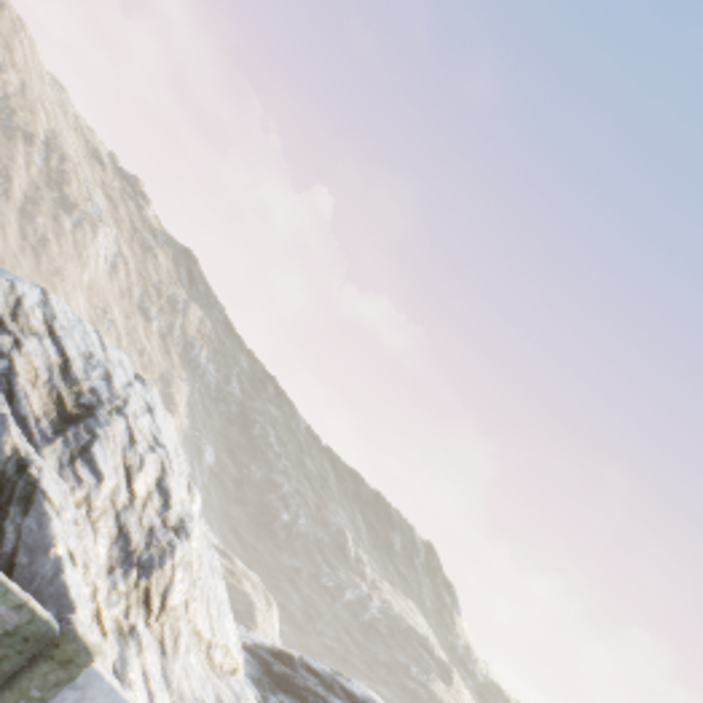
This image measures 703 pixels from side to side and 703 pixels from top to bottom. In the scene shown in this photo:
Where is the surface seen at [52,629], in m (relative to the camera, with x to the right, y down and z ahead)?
(-4.56, 4.23, 12.76)

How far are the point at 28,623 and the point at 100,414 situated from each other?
10.2 m

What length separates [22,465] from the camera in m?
15.7

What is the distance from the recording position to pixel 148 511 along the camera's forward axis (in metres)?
22.7

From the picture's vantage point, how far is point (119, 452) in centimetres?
2226

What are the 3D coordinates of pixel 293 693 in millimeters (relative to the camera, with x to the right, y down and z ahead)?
(-2366, 13677, 33697)

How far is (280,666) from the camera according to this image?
3507 cm

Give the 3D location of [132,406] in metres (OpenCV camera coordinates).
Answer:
(-6.62, 1.70, 25.57)

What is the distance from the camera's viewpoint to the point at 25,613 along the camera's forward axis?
41.1ft

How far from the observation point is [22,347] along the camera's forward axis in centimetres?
1994

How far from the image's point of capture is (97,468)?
20.4 m

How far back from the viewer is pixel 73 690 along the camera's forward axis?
42.8 ft

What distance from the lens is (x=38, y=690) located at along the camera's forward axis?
41.5ft
